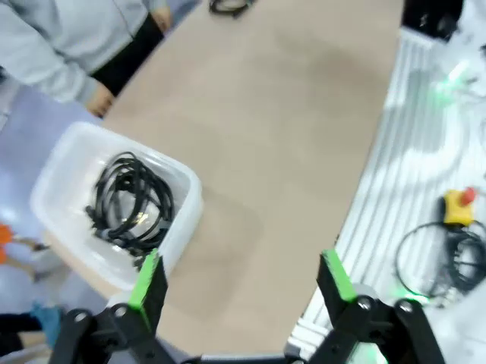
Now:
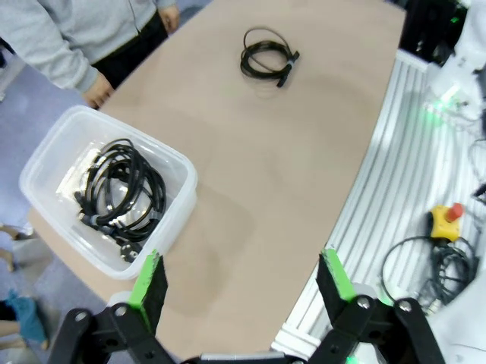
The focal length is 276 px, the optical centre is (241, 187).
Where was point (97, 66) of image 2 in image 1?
[95, 76]
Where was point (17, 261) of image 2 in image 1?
[38, 271]
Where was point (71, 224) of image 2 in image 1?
[82, 238]
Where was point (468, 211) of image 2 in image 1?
[481, 192]
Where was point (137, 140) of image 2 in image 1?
[139, 153]
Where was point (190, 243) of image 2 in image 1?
[201, 249]
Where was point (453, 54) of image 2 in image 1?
[458, 30]
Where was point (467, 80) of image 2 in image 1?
[474, 56]
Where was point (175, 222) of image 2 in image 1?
[183, 231]
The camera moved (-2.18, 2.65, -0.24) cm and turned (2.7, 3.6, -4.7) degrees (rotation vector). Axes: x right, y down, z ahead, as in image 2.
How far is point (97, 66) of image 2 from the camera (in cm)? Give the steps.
Same point in image 1: (95, 76)
Lens distortion: too large to triangulate
Depth by eye ≈ 69.5 cm
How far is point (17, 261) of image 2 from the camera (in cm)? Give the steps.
Same point in image 1: (38, 271)
Lens distortion: too large to triangulate
Depth by eye ≈ 138.2 cm
